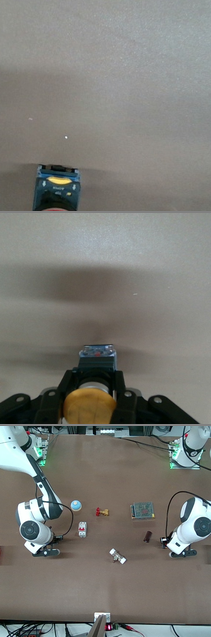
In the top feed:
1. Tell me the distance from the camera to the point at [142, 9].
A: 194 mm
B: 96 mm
A
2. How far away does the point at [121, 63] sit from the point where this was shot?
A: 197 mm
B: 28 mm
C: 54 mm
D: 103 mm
A
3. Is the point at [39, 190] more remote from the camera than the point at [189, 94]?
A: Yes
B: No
B
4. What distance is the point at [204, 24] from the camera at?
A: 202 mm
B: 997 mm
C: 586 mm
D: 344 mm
A
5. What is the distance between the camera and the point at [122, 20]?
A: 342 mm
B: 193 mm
B
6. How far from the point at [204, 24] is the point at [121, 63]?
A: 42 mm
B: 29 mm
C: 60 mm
C
